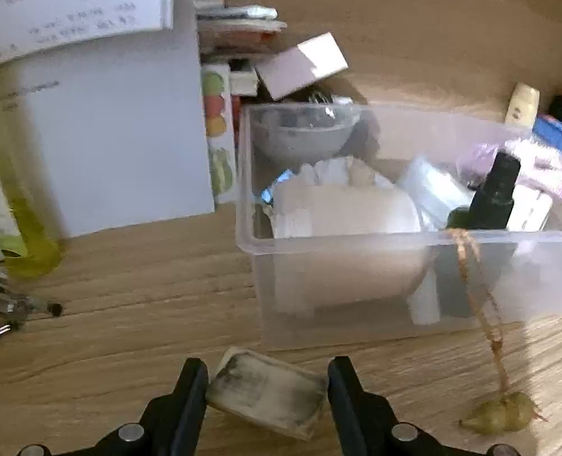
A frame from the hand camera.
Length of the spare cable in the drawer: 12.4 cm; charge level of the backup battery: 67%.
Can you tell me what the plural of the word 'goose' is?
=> The plural of 'goose' is 'geese'.
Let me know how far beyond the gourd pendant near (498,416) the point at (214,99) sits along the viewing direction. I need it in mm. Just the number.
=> 109
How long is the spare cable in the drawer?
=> The spare cable in the drawer is 12.4 cm long.
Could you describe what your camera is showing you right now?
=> I see a wood-grain surface with a translucent plastic bin holding a pale roll, a dark-capped bottle and other odds and ends. My two dark gripper fingers are at the bottom, on either side of a small off-white block, and a little ornament on a cord hangs down from the bin. A pale panel and a bottle of yellowish liquid are on the left.
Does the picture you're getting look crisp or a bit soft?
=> It looks a bit soft, with fine details smeared.
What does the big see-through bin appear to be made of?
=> Translucent plastic
